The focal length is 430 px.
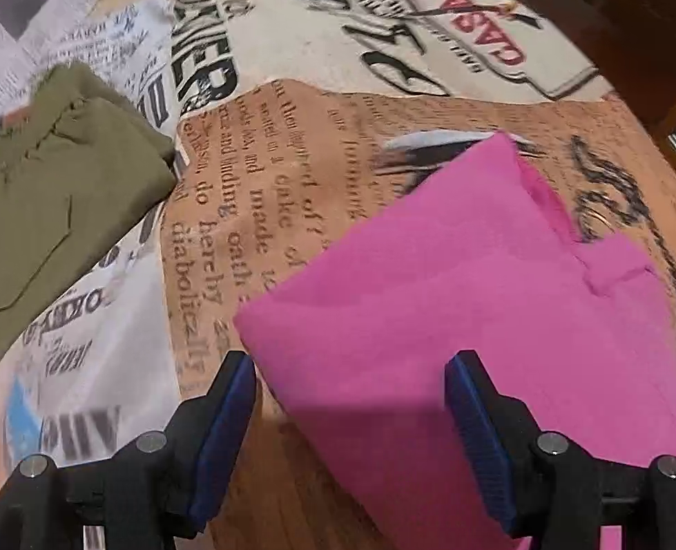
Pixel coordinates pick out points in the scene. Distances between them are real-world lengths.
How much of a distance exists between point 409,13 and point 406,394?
0.33 metres

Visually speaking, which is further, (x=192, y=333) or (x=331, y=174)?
(x=331, y=174)

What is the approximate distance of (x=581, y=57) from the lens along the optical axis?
0.32m

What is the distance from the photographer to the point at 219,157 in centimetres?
18.4

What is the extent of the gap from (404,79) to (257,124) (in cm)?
11.9

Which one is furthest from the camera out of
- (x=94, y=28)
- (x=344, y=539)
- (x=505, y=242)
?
(x=94, y=28)

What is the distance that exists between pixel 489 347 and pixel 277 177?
107mm

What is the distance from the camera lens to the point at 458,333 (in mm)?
137

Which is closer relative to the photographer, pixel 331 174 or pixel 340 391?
pixel 340 391

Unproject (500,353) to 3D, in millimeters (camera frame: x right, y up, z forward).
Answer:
(55, -27, 135)

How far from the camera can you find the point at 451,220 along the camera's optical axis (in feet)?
0.54

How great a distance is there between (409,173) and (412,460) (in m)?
0.13

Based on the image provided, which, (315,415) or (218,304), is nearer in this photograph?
(315,415)

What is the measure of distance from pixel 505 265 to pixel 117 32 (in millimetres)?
375

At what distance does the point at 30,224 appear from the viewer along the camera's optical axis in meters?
0.22

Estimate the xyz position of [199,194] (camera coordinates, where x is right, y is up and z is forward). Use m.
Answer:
(-0.057, 0.033, 0.166)

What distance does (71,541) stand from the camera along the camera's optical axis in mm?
57

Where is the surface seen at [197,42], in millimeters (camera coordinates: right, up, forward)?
(-94, 150, 236)

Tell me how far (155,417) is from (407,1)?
37.2 cm

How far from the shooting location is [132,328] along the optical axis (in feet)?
0.47

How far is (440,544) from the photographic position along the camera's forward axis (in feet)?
0.36

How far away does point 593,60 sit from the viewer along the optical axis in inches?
51.82

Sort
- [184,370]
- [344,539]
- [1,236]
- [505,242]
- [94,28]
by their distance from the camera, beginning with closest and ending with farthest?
1. [344,539]
2. [184,370]
3. [505,242]
4. [1,236]
5. [94,28]
